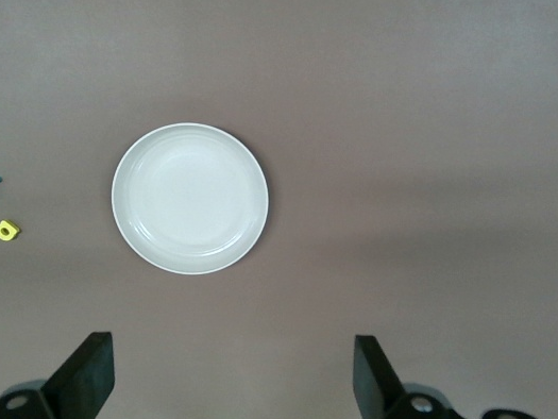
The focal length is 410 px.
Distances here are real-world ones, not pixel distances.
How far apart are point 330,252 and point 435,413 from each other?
46.7cm

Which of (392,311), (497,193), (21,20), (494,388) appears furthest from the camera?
(494,388)

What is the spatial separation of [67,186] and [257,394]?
15.98 inches

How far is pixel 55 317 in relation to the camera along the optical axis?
58.0cm

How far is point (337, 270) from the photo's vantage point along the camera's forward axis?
1.894ft

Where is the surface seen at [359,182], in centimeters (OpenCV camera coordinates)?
(10.6, -3.6, 54.5)

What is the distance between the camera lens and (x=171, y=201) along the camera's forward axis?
537mm

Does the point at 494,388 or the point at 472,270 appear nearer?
the point at 472,270

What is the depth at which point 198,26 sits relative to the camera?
48.5cm

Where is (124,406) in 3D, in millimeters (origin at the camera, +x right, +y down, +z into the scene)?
(-235, 300, 624)

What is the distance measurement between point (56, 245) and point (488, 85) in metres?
0.605

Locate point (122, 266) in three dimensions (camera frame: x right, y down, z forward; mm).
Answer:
(-216, 79, 563)

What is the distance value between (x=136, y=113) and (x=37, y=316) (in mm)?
328

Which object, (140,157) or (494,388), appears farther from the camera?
(494,388)

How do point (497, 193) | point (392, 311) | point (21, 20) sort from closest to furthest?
point (21, 20), point (497, 193), point (392, 311)

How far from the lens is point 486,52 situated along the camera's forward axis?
50.9 centimetres

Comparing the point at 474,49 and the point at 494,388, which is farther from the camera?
the point at 494,388

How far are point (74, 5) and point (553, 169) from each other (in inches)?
25.30

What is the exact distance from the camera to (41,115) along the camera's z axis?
0.504 meters

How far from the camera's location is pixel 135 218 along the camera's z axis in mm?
535

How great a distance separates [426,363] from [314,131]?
15.09 inches

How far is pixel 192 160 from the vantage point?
0.523 metres

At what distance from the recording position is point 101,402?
5.42 inches
